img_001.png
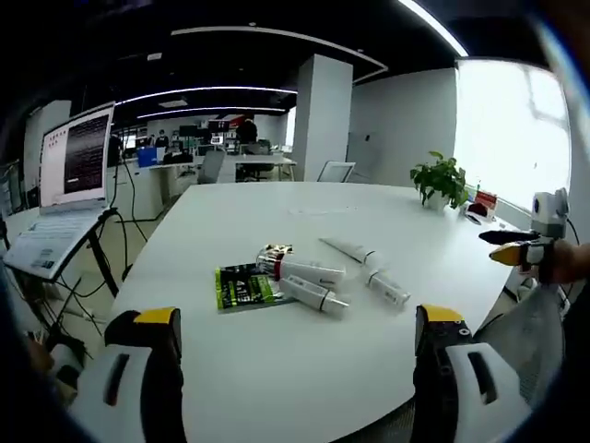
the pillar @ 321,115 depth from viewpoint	2.71 m.
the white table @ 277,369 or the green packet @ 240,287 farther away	The green packet.
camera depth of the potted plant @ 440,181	0.84 m.
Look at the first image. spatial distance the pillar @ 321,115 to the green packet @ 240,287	2.99 m.
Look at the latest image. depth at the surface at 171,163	2.05 m.
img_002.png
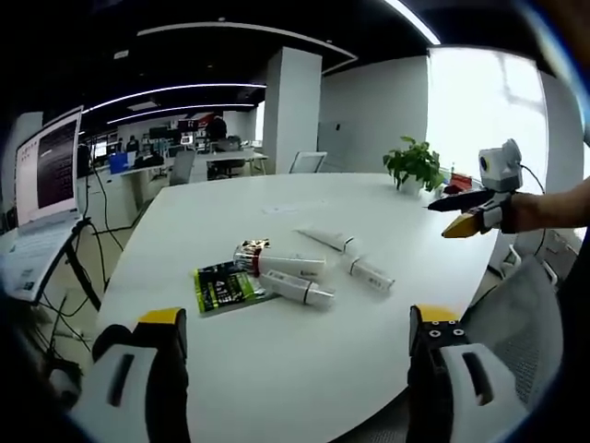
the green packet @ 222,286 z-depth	0.31 m.
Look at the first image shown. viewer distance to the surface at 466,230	0.68 m.
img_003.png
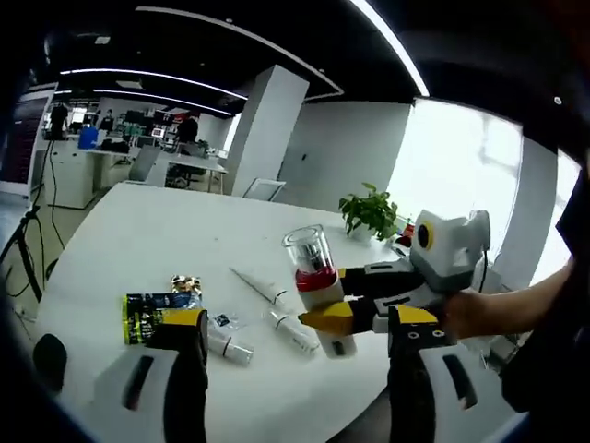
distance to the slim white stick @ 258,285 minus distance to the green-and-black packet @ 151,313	0.19 m.
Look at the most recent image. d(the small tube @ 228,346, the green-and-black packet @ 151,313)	0.15 m.
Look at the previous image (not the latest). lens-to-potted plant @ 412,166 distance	0.92 m.
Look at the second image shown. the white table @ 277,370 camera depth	0.18 m.
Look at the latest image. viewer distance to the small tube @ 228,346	0.23 m.
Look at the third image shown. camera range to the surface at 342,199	1.17 m.
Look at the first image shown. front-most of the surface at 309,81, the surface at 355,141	The surface at 309,81.
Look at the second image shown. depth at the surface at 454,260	0.39 m.
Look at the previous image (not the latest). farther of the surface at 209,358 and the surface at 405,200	The surface at 405,200.
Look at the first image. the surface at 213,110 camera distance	5.06 m.
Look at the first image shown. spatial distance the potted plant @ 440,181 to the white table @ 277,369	1.10 m.
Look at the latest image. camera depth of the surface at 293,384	0.22 m.
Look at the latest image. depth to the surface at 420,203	2.20 m.
